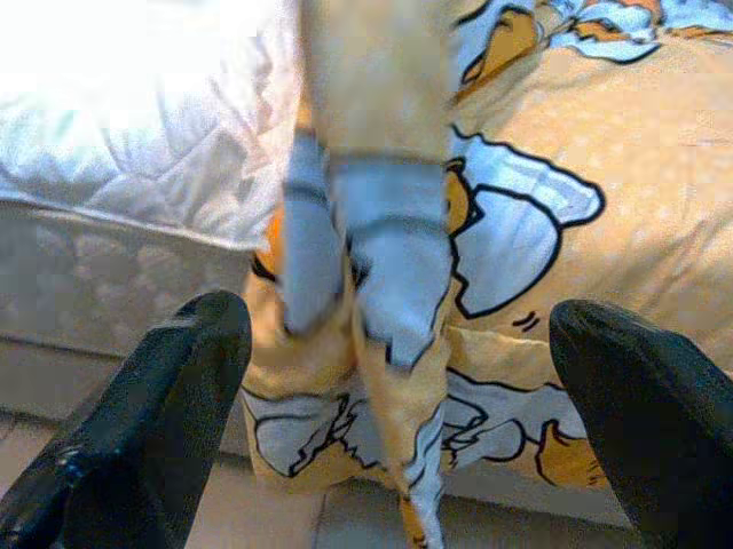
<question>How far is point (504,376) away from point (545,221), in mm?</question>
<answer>154</answer>
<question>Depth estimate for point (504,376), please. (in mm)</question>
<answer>434</answer>
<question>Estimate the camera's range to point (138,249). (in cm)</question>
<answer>44.7</answer>
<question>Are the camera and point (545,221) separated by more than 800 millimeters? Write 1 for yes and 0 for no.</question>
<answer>0</answer>
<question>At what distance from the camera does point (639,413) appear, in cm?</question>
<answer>7.4</answer>
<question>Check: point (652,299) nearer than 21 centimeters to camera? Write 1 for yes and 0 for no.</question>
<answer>0</answer>
